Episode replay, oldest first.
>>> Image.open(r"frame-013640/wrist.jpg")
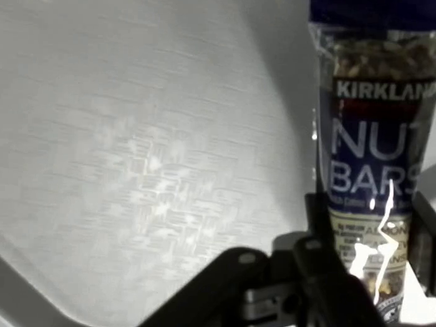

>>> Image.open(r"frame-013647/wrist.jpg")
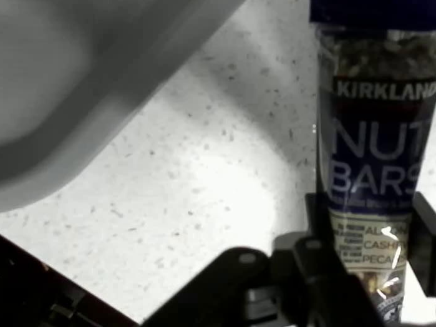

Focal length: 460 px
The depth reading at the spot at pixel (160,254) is 0.211 m.
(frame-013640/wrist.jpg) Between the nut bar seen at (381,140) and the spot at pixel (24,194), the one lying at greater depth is the spot at pixel (24,194).
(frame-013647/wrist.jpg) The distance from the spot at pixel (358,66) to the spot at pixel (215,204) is 0.101 m.
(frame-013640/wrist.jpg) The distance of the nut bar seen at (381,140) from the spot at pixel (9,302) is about 0.187 m.
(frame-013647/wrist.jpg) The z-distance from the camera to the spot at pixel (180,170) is 0.195 m.
